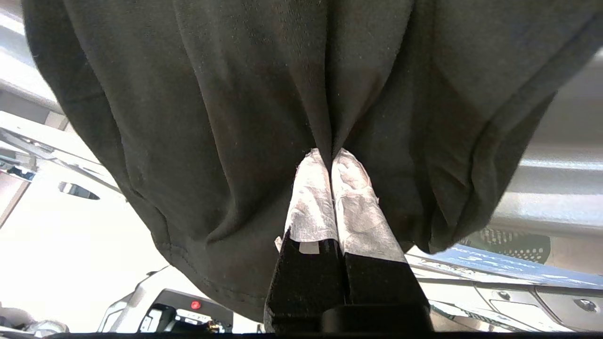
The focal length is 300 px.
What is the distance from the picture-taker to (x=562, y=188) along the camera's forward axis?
130 mm

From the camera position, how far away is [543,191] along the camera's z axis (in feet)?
0.44

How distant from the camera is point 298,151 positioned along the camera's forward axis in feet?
0.42

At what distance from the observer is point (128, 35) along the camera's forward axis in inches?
4.62

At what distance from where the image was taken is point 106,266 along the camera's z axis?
1.30 meters

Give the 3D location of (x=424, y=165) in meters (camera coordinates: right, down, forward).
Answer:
(0.049, -0.002, 0.126)

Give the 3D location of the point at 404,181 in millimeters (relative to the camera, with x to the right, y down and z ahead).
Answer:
(43, 5, 132)

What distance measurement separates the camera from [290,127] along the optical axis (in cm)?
12.2

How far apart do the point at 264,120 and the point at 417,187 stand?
7.1 cm

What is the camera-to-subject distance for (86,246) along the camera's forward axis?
1.33m

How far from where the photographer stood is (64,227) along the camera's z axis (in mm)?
1361

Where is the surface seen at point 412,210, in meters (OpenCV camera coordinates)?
(0.050, 0.019, 0.141)

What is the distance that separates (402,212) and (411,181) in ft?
0.06

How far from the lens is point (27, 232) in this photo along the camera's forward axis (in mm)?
1347
